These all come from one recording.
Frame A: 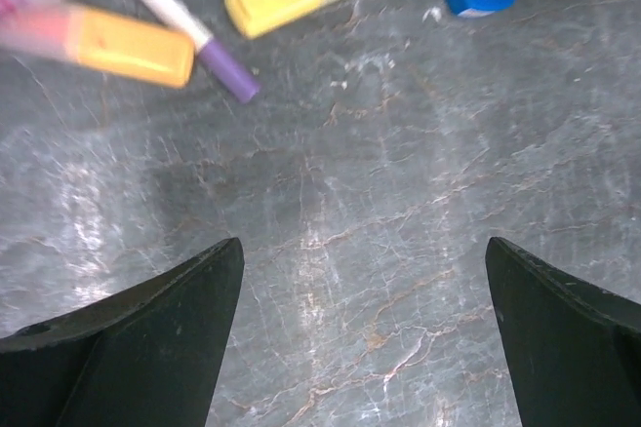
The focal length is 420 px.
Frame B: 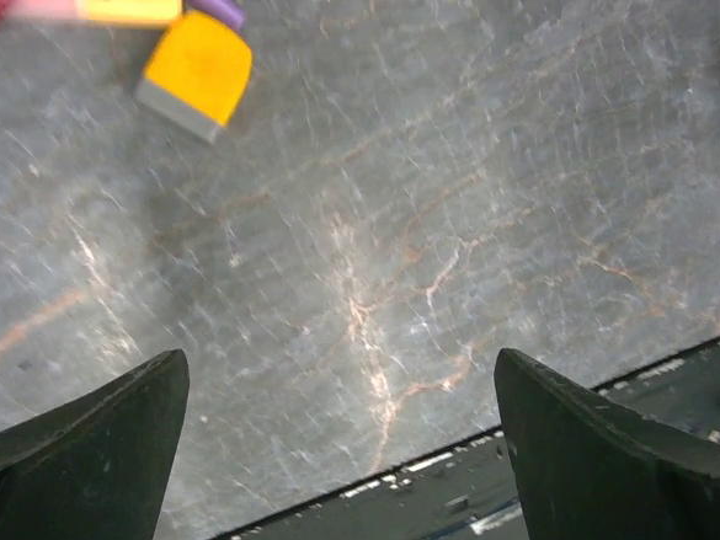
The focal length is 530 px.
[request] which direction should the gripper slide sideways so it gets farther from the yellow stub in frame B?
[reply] Right
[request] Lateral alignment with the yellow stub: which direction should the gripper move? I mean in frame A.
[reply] Left
